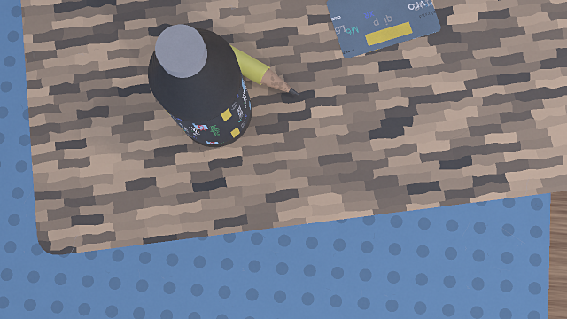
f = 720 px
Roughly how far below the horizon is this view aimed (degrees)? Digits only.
81

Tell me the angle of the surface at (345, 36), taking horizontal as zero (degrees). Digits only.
0

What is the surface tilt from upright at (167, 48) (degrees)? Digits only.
90

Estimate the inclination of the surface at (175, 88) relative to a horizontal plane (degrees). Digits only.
62

